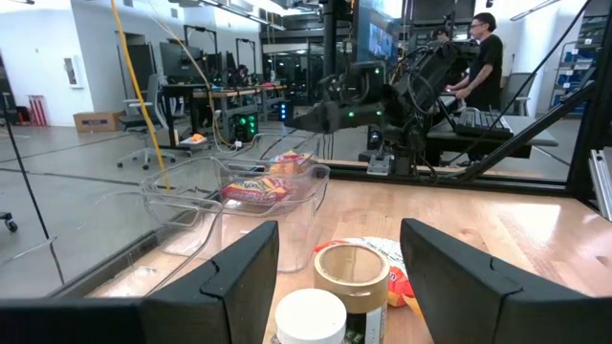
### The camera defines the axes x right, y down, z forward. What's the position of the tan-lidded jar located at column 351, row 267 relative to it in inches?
[1.4, 2.9, 9.9]

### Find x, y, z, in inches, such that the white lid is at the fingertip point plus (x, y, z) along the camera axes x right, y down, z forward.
[-0.3, 2.6, 3.3]

